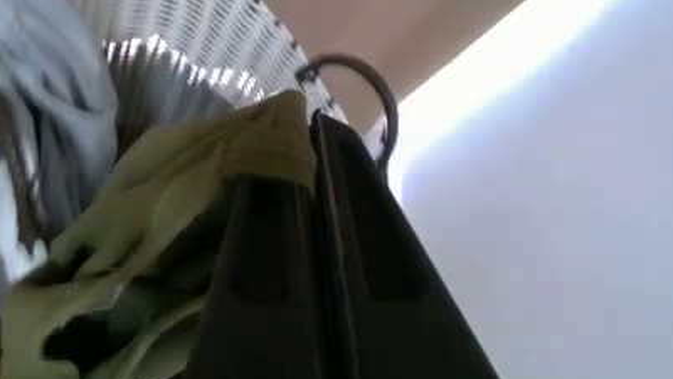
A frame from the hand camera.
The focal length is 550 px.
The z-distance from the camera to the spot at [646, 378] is 24.6 in.
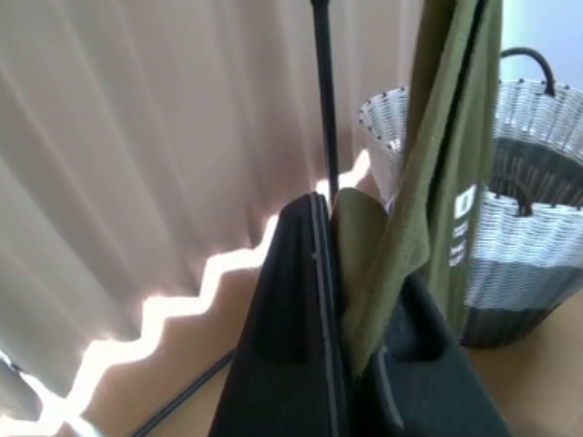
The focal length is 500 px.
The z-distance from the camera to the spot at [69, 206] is 34.2 in.
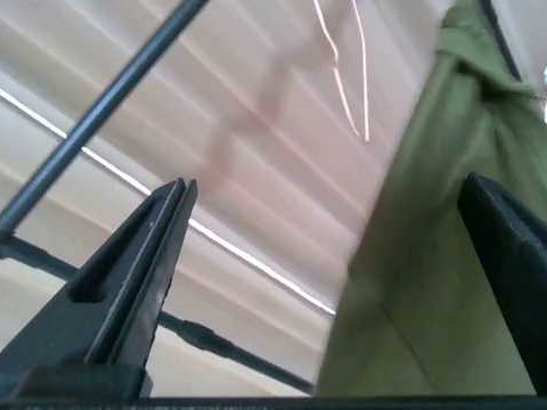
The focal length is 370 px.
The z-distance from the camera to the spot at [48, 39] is 23.7 in.
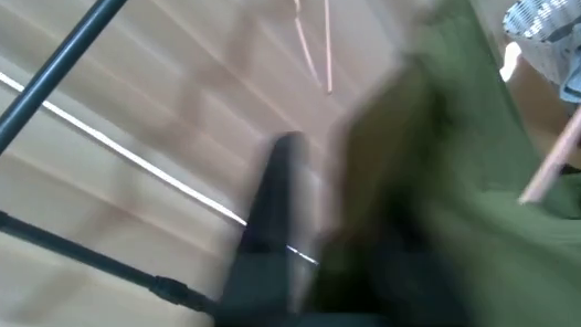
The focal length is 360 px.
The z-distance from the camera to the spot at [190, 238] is 33.7 in.
